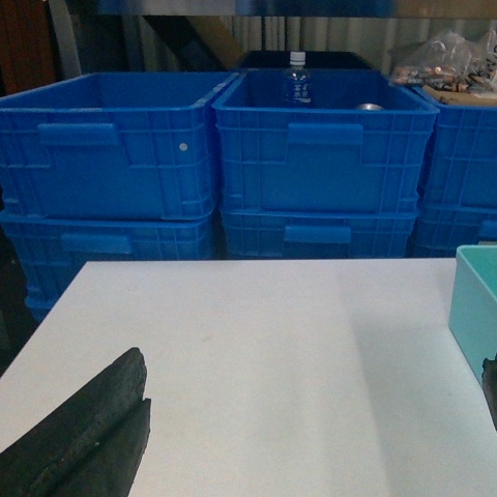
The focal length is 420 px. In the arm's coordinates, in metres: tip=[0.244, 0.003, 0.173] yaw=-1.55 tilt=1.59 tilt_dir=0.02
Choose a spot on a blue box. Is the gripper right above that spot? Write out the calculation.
Blue box: pixel (487, 300)
Going straight down, the gripper lands: below the image
Error right in the image: about 0.181 m
Error up in the image: about 0.242 m
Image right, in the arm's axes = (cos(yaw), sin(yaw)) = (cos(-1.55), sin(-1.55)) = (0.021, -1.000)
Image up, in the arm's axes = (-sin(yaw), cos(yaw)) = (1.000, 0.021)
Move = error right * image right + error up * image up = 0.181 * (0.021, -1.000) + 0.242 * (1.000, 0.021) = (0.246, -0.176) m
New position = tip + move = (0.244, 0.003) + (0.246, -0.176) = (0.490, -0.173) m
Distance to move = sqrt(0.246^2 + (-0.176)^2) = 0.302 m
Lined up (within 0.02 m)? 0.302 >= 0.02, so no
